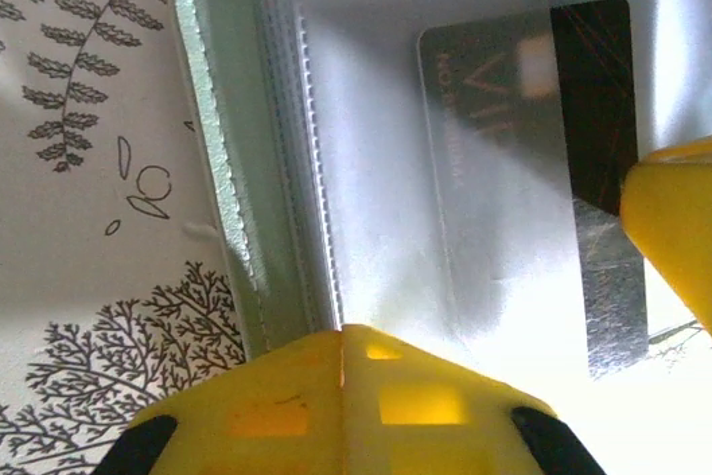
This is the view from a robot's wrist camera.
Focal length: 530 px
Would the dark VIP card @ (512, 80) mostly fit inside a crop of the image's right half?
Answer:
yes
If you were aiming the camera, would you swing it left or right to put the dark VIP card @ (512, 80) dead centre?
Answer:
right
